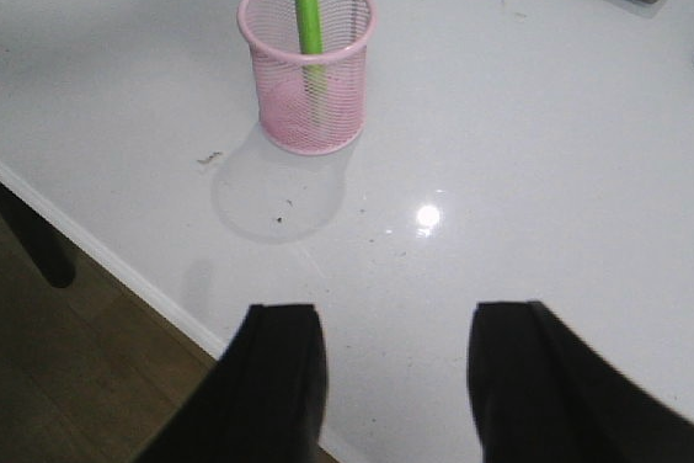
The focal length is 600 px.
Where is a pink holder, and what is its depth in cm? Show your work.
Position in the image: (310, 95)
Edge pixels: (252, 63), (364, 63)
Apparent size = 364 - 252 = 112 px
True size ≈ 7.2 cm
Distance = focal length × true size / apparent size = 600 × 7.2 / 112 = 38.6 cm
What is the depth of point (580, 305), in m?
0.39
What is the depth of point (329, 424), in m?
0.34
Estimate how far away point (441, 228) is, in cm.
42.1
